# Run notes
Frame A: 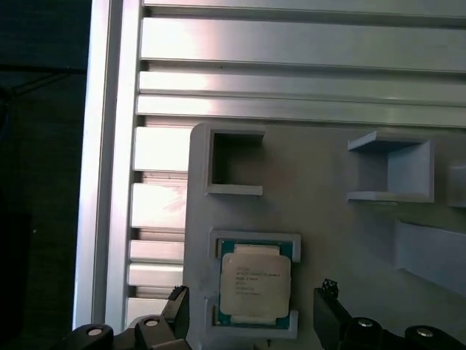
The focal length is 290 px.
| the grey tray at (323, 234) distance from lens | 7.7 inches |
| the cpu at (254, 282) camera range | 7.0 inches |
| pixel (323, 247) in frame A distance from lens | 7.7 inches |
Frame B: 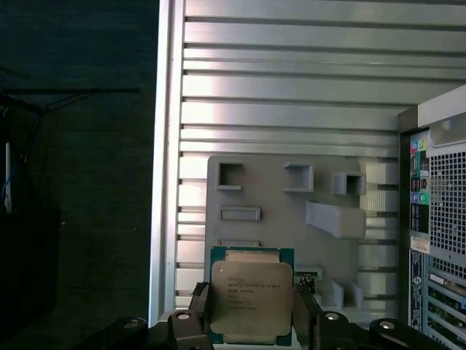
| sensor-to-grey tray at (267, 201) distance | 16.3 inches |
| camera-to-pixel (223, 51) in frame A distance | 8.3 inches |
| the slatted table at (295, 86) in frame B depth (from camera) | 16.8 inches |
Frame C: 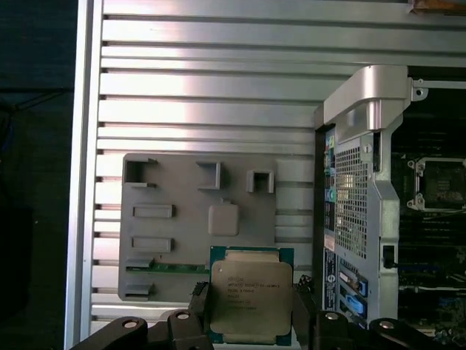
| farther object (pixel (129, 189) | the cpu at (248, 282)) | pixel (129, 189) |
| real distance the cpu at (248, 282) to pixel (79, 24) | 17.9 inches |
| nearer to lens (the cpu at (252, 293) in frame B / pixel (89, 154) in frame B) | the cpu at (252, 293) in frame B |
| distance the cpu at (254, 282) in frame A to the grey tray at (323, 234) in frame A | 2.2 inches |
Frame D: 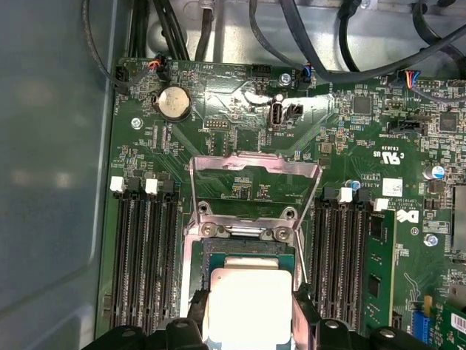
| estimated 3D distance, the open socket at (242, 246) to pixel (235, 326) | 1.6 inches |
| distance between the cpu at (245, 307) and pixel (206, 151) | 3.8 inches |
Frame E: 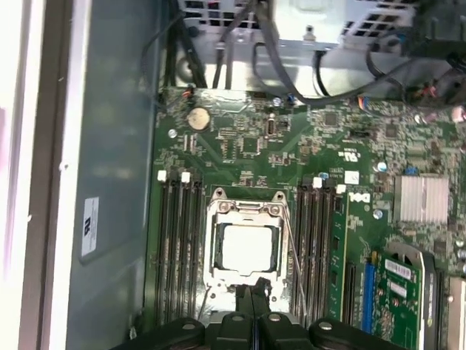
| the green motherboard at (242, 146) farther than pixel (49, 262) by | 6.2 inches |
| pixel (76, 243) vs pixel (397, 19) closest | pixel (76, 243) |
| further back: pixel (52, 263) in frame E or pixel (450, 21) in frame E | pixel (450, 21) in frame E |
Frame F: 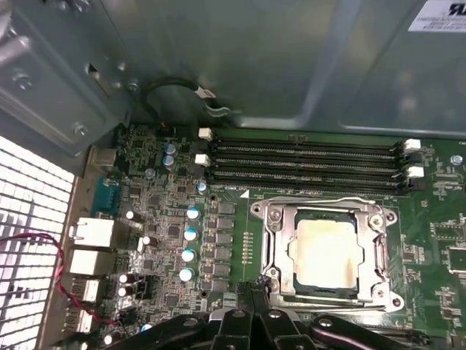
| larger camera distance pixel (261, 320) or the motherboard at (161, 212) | the motherboard at (161, 212) |
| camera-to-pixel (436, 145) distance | 8.8 inches |
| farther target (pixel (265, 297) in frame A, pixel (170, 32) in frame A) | pixel (170, 32) in frame A |
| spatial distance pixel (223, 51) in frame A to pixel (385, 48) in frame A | 4.6 inches |
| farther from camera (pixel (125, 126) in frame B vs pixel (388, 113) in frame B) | pixel (125, 126) in frame B |
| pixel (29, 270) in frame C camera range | 48.6 inches |
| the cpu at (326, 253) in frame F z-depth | 7.6 inches |
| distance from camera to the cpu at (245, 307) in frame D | 5.9 inches |
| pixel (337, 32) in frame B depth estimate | 16.9 inches |
